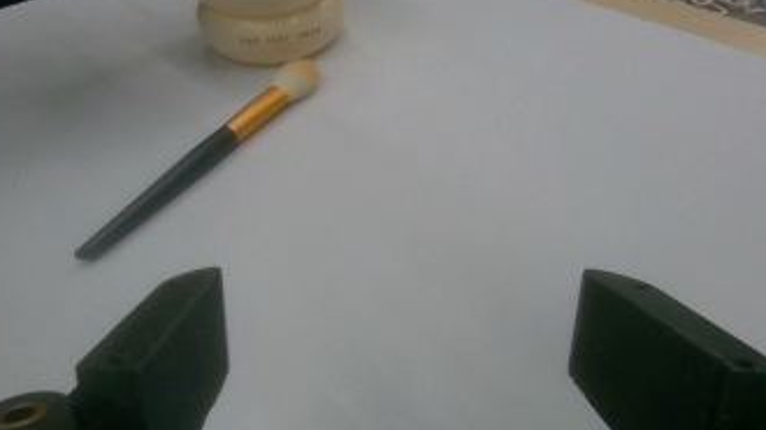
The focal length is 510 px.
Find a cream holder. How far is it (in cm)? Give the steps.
Location: (268, 24)
Edge pixels: (200, 24), (342, 24)
Span in the image = 342 - 200 = 142 px
True span ≈ 9.5 cm
Distance from the camera = focal length · true span / span in the image = 510 · 9.5 / 142 = 34.1 cm
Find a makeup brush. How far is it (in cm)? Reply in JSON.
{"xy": [295, 82], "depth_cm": 30.3}
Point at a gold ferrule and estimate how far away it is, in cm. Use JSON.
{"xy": [265, 105], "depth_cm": 29.2}
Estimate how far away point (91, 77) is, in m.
0.344
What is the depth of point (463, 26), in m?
0.365
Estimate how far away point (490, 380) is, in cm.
18.4
